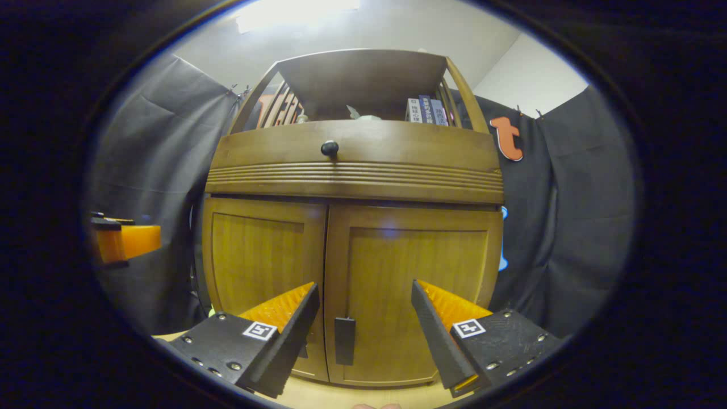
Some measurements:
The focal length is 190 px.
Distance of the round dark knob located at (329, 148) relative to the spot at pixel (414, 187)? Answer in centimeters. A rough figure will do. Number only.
12
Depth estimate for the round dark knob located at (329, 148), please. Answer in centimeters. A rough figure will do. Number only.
22
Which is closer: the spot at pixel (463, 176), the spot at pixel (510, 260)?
spot at pixel (463, 176)
